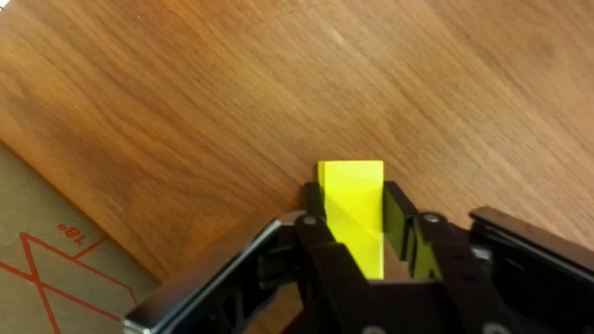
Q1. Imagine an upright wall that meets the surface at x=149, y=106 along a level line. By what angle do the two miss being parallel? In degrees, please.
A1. 90°

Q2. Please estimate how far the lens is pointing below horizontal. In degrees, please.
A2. 87°

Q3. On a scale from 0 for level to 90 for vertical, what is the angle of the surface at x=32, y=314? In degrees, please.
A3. 75°

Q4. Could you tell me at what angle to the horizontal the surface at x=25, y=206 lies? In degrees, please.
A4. 50°

